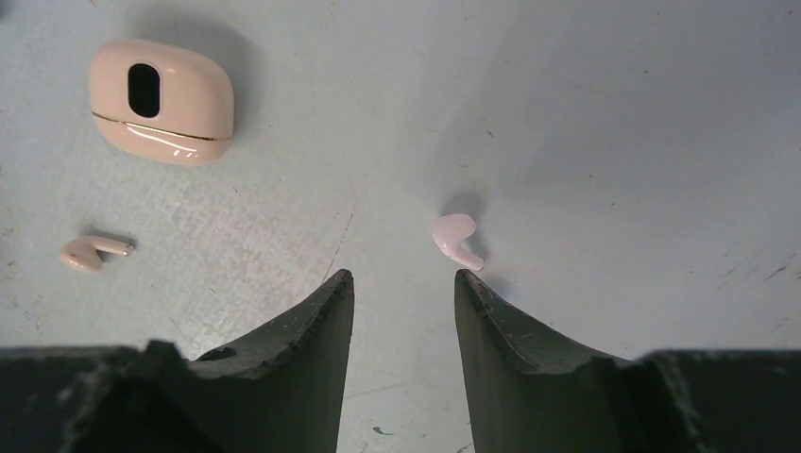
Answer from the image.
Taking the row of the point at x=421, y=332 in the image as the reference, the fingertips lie above it.
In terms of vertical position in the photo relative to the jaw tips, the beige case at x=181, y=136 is further up.
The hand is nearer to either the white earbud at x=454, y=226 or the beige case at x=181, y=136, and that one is the white earbud.
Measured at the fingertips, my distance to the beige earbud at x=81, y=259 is 16.2 cm.
